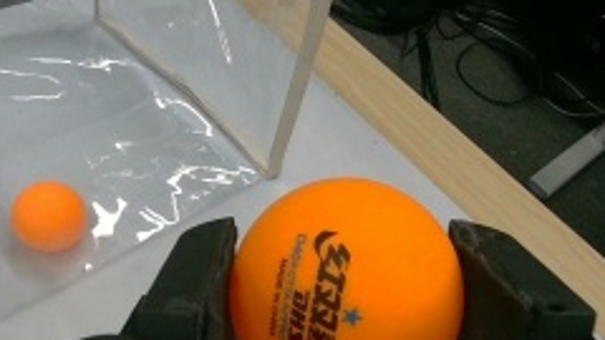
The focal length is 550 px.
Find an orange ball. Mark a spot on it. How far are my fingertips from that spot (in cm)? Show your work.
Where the fingertips would meet: at (339, 262), depth ~ 11.2 cm
Orange ball: at (46, 207), depth ~ 29.7 cm
Forward = object depth - fingertip depth = 29.7 - 11.2 = 18.5 cm
Right of the fingertips ~ -14.5 cm
Down from the fingertips ~ -1.9 cm
Total distance = sqrt(forward**2 + right**2 + down**2) = sqrt(18.5**2 + (-14.5)**2 + (-1.9)**2) = 23.6 cm
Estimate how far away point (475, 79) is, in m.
1.644
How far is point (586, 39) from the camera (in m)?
1.692
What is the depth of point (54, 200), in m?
0.300
